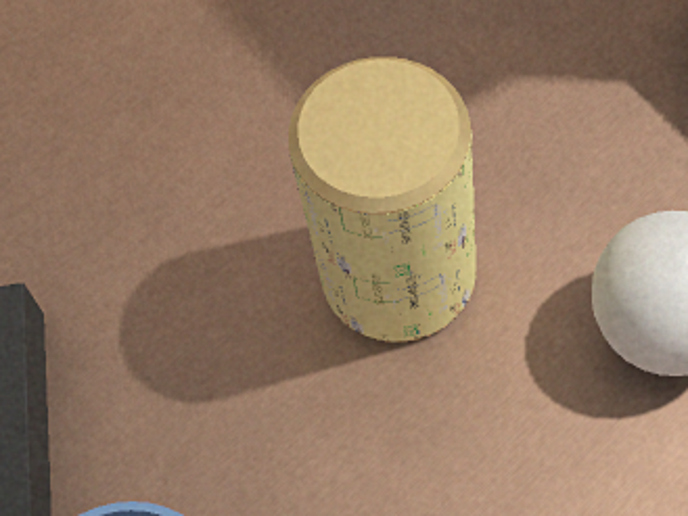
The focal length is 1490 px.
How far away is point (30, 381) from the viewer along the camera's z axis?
2.006 ft

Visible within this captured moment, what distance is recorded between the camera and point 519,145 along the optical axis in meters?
0.669

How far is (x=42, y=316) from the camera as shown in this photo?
0.650 meters

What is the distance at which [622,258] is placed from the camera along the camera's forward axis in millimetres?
576

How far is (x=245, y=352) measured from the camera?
0.637 m

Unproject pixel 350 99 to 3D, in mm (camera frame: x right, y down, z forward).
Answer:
(2, -58, 544)

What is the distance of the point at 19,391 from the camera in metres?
0.603

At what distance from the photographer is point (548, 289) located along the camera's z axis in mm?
636

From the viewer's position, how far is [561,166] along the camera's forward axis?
0.663 metres

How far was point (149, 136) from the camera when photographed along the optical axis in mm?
689
